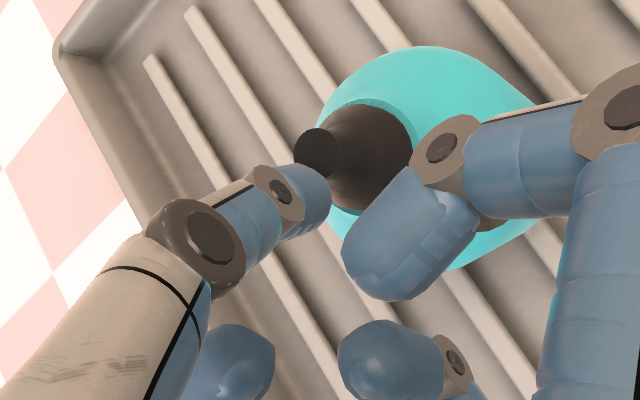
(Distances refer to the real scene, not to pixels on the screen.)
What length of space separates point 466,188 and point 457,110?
0.272ft

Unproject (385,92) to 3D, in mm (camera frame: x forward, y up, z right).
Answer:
(156, 30, 18)

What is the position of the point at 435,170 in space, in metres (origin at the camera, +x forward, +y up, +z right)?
(0.083, 0.004, 0.017)

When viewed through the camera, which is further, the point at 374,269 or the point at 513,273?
the point at 513,273

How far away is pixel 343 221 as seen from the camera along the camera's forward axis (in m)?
0.17

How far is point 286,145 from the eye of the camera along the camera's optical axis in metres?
0.32

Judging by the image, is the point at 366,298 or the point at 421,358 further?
the point at 366,298

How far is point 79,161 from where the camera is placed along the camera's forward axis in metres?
0.42

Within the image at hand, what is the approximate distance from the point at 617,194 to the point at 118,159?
33.0cm

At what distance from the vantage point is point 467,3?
0.28 m

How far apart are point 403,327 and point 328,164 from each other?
1.56 inches

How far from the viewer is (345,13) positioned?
0.31 m

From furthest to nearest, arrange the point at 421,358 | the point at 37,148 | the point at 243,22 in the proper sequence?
the point at 37,148 > the point at 243,22 > the point at 421,358

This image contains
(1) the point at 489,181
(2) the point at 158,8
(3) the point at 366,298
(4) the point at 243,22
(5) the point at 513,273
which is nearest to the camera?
(1) the point at 489,181

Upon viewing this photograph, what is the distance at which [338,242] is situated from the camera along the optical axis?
30.2cm

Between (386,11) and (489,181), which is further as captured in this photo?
(386,11)

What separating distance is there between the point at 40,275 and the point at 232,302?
0.20m

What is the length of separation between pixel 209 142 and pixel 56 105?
0.16 metres

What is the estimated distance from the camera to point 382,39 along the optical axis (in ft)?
0.94

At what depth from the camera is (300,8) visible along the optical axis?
1.053ft

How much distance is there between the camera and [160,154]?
0.38 meters

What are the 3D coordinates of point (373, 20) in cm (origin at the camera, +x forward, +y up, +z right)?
(28.8, 9.2, 2.8)

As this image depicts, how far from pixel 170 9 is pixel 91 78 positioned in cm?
7.0
